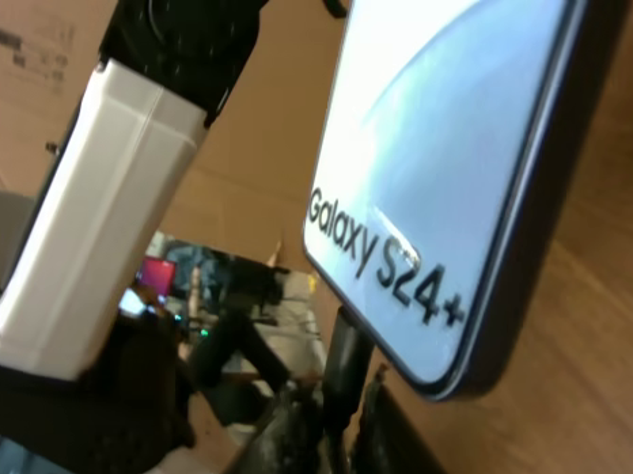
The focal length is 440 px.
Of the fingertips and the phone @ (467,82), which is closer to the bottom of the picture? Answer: The fingertips.
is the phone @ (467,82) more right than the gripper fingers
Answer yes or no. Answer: Yes.
